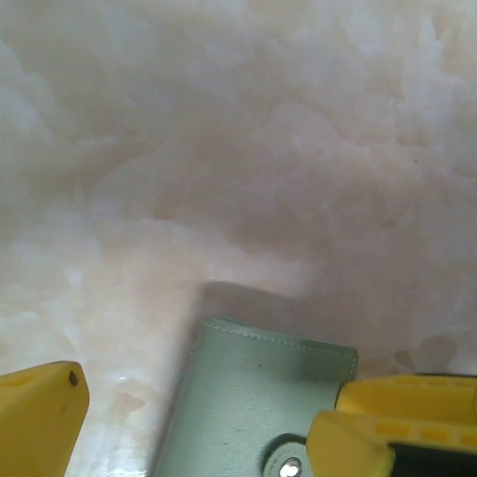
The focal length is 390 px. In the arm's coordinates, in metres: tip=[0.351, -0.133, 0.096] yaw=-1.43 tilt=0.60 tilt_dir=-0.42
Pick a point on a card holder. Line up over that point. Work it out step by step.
Card holder: pixel (254, 388)
Going straight down, the gripper lands at: (225, 336)
Gap right in the image ≈ 0.012 m
Gap up in the image ≈ -0.021 m
Image right, in the arm's axes = (cos(yaw), sin(yaw)) = (cos(-1.43), sin(-1.43)) = (0.140, -0.990)
Image up, in the arm's axes = (-sin(yaw), cos(yaw)) = (0.990, 0.140)
Move = gap right × image right + gap up × image up = 0.012 × (0.140, -0.990) + (-0.021) × (0.990, 0.140) = (-0.019, -0.015) m
New position = tip + move = (0.351, -0.133) + (-0.019, -0.015) = (0.332, -0.148) m
Length of the move = √((-0.019)² + (-0.015)²) = 0.024 m
Lined up before the move (within 0.02 m)? 0.024 ≥ 0.02, so no
